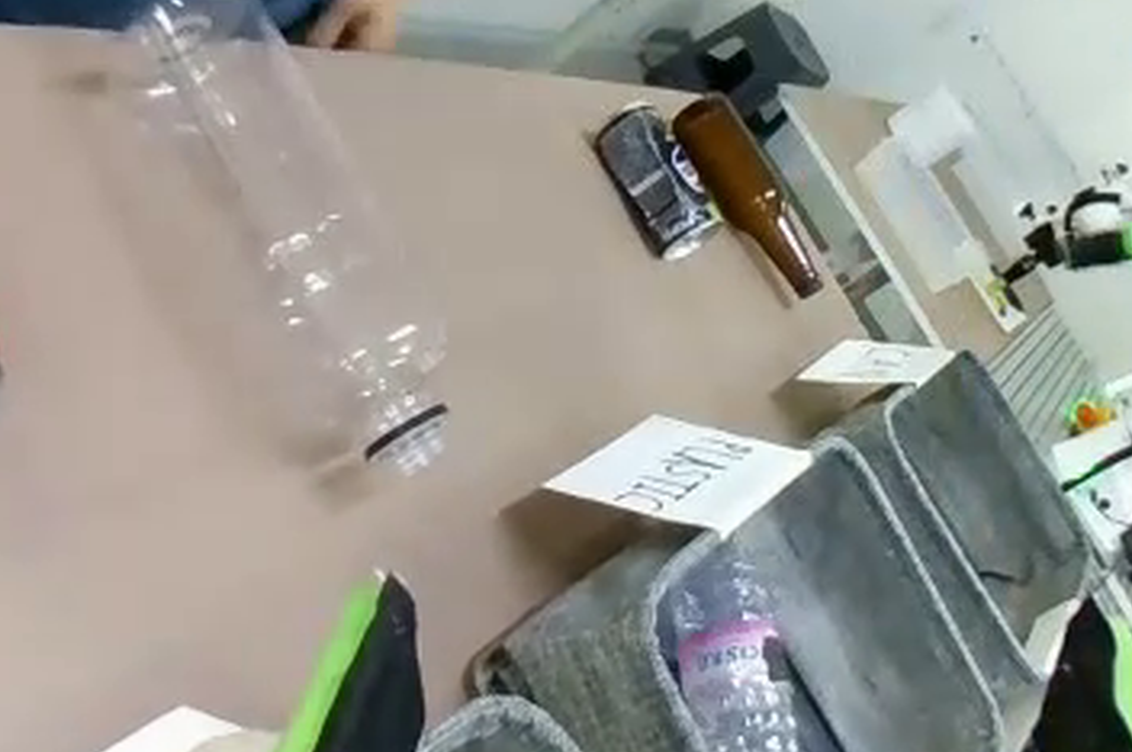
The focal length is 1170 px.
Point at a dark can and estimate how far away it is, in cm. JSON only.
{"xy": [641, 155], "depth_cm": 84.6}
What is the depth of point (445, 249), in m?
0.655
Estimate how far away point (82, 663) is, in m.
0.358
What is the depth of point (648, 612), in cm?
44.8
